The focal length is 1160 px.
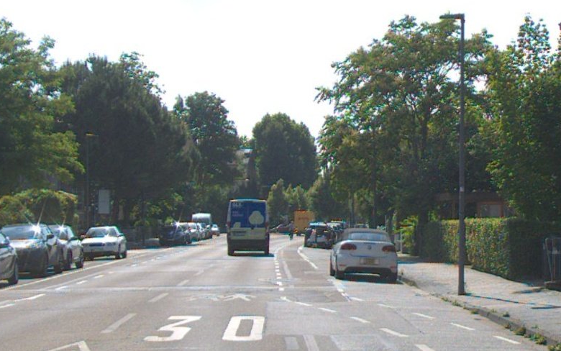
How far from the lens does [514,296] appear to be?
25.4 metres

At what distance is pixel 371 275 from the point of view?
3240 centimetres

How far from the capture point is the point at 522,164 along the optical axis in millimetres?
29830

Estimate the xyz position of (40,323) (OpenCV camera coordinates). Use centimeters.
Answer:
(-400, 237, 2006)

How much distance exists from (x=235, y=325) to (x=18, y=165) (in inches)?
1370

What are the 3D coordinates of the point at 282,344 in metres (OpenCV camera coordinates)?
(0.03, 2.16, 15.61)

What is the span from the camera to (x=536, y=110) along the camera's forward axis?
30.3 meters

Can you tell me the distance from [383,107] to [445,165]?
7.73 metres

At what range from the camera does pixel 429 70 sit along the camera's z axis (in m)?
51.3

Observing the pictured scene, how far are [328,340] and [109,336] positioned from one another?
129 inches

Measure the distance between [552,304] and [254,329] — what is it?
7347 mm

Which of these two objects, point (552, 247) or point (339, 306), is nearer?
point (339, 306)

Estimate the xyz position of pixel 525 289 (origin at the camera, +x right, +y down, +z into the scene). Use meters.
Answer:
(5.79, 2.58, 27.06)

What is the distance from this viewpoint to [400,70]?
50.9 meters

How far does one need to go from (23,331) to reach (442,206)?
30995mm

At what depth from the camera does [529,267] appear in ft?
97.0

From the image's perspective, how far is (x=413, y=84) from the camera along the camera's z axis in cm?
5022

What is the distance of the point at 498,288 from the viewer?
27938 millimetres

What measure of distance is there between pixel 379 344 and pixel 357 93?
35362 millimetres
